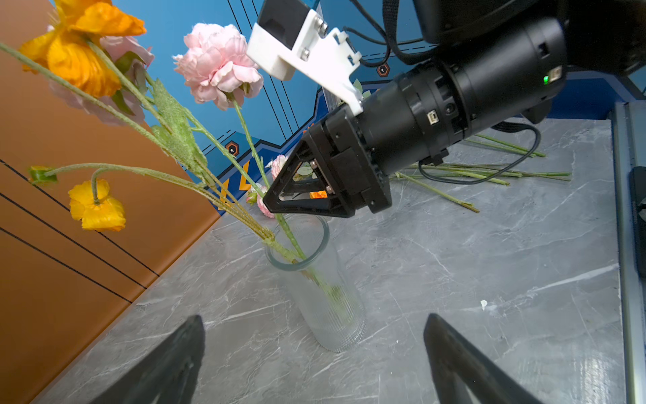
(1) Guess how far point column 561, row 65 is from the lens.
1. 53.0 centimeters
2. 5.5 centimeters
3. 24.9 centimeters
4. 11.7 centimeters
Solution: 4
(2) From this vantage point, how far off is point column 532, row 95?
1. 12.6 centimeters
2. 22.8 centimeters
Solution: 1
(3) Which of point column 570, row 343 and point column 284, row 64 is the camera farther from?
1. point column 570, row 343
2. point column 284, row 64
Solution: 1
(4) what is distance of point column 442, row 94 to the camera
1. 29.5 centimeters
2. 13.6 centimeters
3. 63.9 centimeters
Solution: 2
